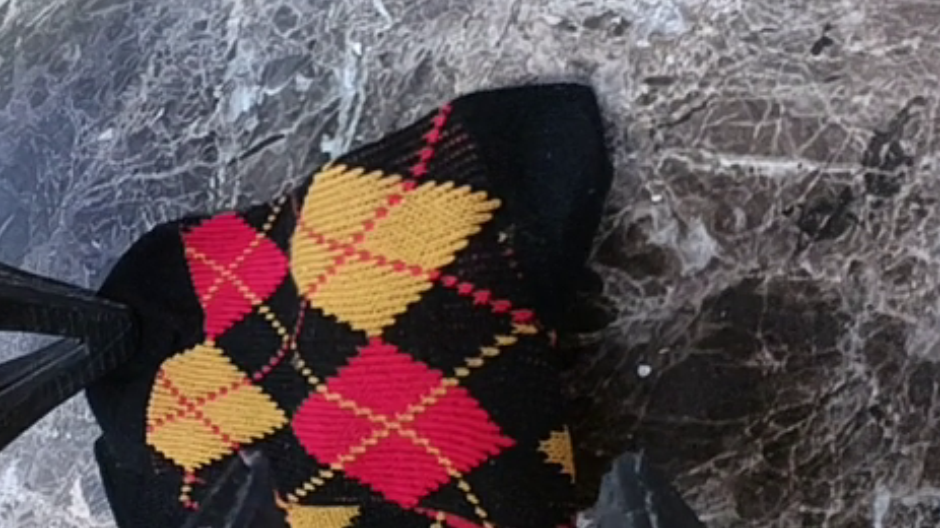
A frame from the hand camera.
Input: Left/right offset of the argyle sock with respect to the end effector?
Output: Maybe 0.018 metres left.
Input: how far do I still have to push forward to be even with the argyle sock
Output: Close to 0.058 metres.
